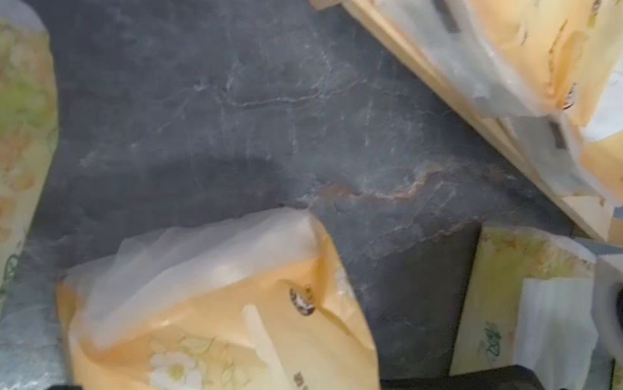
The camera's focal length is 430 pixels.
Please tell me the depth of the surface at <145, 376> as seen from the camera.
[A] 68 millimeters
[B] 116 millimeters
[B]
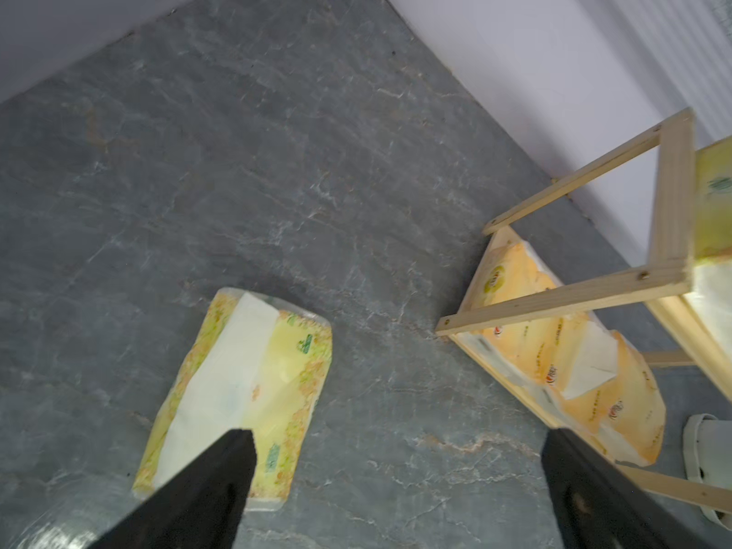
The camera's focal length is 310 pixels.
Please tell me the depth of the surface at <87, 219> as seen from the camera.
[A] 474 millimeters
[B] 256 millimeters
[B]
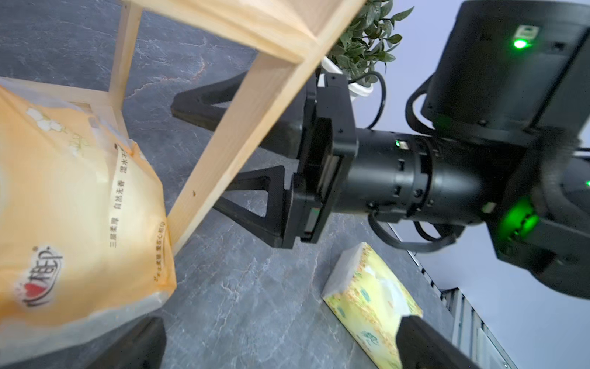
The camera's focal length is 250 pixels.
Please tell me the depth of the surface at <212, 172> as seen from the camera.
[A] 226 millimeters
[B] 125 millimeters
[B]
